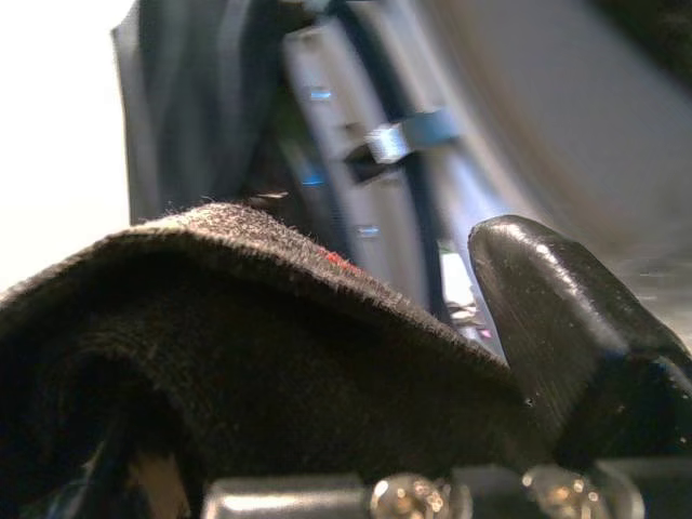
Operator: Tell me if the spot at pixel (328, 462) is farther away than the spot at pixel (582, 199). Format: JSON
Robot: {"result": false}
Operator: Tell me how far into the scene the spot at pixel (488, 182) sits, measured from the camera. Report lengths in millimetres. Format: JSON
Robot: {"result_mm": 181}
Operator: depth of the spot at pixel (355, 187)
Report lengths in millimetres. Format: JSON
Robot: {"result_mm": 212}
